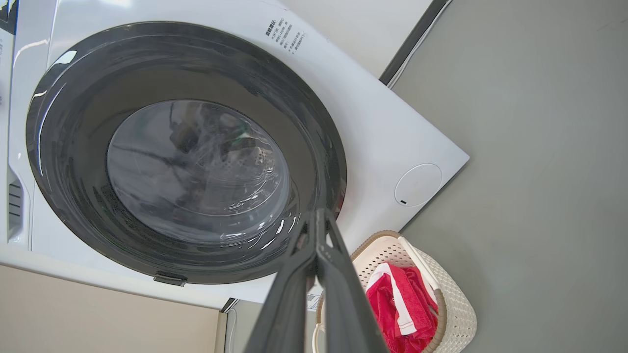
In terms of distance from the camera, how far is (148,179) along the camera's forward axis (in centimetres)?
42.2

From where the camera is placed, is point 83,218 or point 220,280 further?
point 220,280

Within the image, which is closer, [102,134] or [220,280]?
[102,134]

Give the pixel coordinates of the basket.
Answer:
[458, 308]

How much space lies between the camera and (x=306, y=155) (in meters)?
0.395

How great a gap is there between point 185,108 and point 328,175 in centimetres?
25.6

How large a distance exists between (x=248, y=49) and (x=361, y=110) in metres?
0.194

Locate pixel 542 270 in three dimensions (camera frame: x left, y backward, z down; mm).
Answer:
(-366, -364, 150)

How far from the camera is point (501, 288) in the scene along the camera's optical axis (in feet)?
1.324

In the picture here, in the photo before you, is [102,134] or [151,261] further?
[151,261]

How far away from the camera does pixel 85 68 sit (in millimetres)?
273

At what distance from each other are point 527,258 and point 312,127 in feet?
1.382

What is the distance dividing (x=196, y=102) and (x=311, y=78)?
0.586 ft

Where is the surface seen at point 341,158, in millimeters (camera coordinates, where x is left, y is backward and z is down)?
(-47, -400, -31)

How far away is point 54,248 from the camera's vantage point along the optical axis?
1.428ft

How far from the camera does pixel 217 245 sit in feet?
1.659

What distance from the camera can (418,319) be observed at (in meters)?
0.399

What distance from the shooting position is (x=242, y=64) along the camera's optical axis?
0.301 meters
